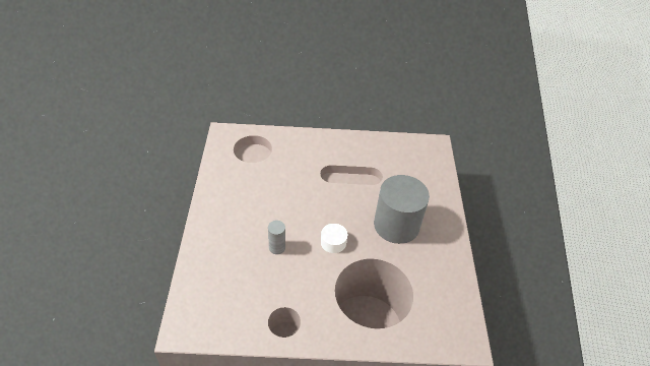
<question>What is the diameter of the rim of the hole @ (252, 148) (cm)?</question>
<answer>2.9 centimetres</answer>
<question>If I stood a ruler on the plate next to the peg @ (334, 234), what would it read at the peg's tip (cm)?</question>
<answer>0.9 centimetres</answer>
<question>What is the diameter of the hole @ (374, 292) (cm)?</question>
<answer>4.9 centimetres</answer>
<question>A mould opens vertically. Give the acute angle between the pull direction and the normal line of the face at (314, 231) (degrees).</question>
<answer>0 degrees</answer>
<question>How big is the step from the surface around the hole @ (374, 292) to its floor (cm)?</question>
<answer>4.7 centimetres</answer>
